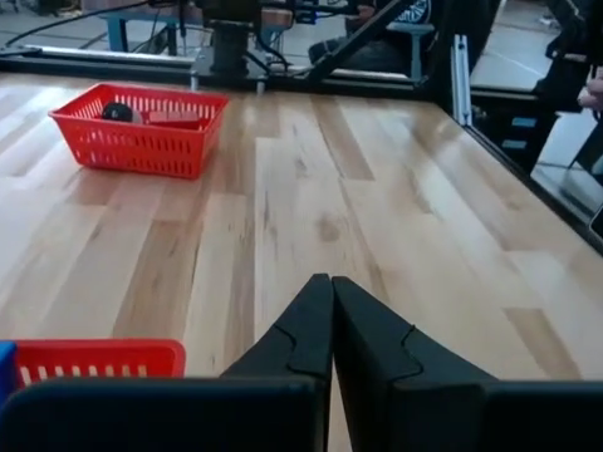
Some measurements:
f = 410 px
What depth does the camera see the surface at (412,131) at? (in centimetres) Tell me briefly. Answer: From the lens, the surface at (412,131) is about 53.6 cm away.
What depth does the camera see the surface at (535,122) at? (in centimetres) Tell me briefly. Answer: From the lens, the surface at (535,122) is about 75.6 cm away.
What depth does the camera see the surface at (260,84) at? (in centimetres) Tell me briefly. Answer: From the lens, the surface at (260,84) is about 63.9 cm away.
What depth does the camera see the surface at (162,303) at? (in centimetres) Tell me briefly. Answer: From the lens, the surface at (162,303) is about 25.4 cm away.
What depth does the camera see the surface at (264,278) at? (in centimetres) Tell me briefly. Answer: From the lens, the surface at (264,278) is about 28.3 cm away.
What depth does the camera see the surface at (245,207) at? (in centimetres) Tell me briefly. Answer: From the lens, the surface at (245,207) is about 35.2 cm away.
